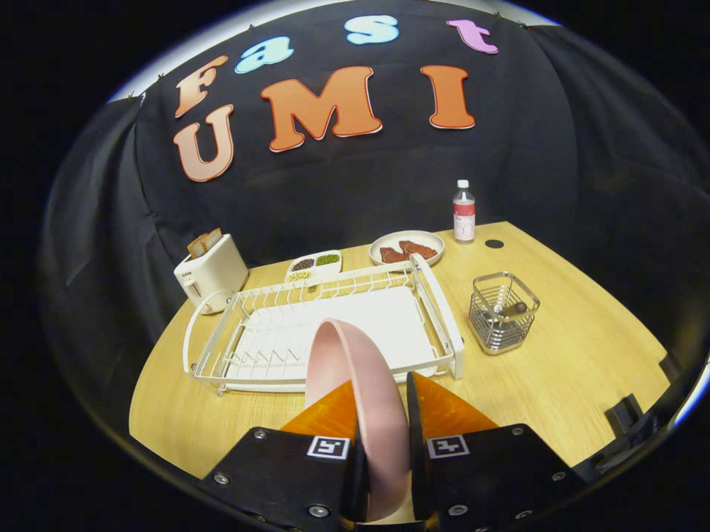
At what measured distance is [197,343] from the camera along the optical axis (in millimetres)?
451

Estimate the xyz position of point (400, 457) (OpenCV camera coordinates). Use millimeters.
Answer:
(15, 90, 67)

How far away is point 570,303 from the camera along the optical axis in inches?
12.44

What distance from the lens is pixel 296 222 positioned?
767 mm

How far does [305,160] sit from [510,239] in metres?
0.662

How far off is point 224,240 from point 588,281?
2.929 feet

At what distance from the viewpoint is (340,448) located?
60mm

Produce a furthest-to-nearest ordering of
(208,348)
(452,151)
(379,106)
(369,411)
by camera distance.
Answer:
(452,151) → (379,106) → (208,348) → (369,411)

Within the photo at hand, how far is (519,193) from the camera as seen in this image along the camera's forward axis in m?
0.680

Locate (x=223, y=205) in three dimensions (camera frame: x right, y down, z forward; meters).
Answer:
(-0.459, -0.242, 0.725)

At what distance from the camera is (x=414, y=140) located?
617 millimetres

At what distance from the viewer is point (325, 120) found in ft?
1.905

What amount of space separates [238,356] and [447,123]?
2.851 feet

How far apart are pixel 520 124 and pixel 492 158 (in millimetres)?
205

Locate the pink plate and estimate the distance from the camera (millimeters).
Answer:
(358, 384), 96 millimeters

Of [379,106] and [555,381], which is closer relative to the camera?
[555,381]

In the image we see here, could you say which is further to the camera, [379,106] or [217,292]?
[379,106]

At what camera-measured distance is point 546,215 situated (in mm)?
673
